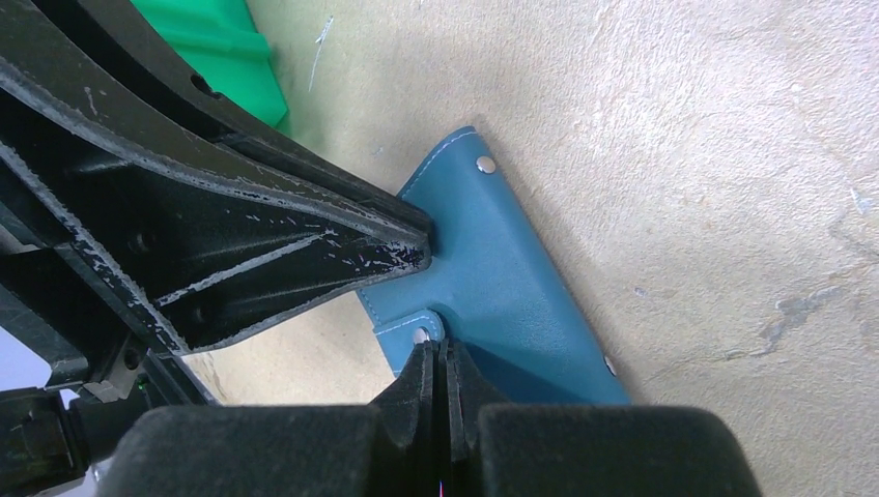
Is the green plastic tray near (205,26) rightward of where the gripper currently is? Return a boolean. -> False
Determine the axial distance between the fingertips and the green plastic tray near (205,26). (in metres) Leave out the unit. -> 0.130
